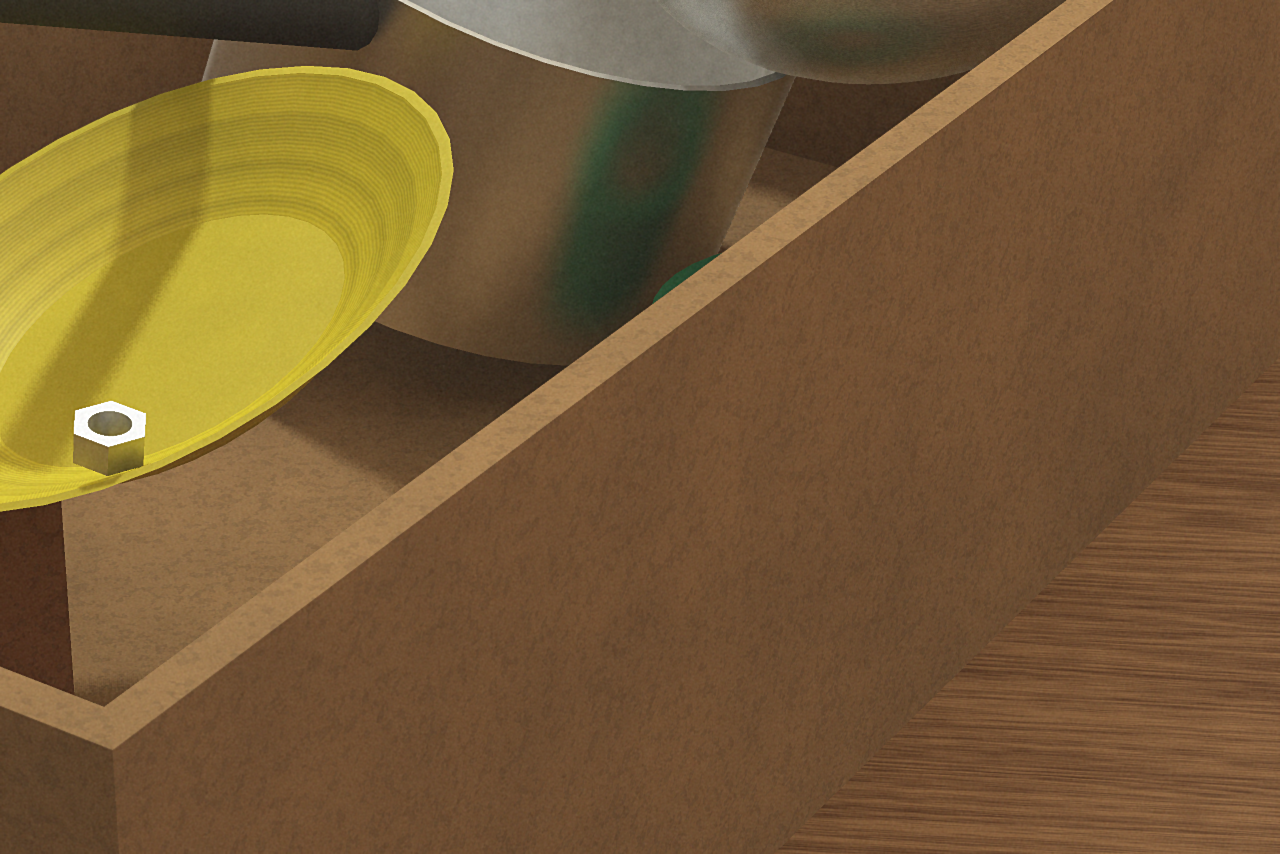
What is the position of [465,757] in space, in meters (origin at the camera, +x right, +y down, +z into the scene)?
(-0.036, 0.068, 0.788)

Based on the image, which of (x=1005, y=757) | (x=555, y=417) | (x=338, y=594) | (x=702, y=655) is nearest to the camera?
(x=338, y=594)

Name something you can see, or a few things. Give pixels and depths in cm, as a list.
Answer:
- plate (204, 261): 96.5 cm

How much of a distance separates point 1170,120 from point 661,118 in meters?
0.145

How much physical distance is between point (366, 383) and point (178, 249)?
0.565 feet

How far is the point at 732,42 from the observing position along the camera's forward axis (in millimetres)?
1078

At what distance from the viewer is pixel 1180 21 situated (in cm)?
102.1

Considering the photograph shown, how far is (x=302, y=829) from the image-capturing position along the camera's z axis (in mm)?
739

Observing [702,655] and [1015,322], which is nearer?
[702,655]

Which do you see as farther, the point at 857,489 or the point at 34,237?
the point at 34,237

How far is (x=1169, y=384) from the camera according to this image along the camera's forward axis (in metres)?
1.092

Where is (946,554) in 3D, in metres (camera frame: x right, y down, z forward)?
(0.079, 0.033, 0.983)

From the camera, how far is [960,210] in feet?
3.051

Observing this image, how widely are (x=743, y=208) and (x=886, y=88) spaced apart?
62 mm

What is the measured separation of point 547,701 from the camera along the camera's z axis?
81.3cm

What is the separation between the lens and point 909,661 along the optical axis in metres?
0.981

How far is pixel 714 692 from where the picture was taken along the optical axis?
88.4 centimetres

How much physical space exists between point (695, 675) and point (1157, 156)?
0.243m
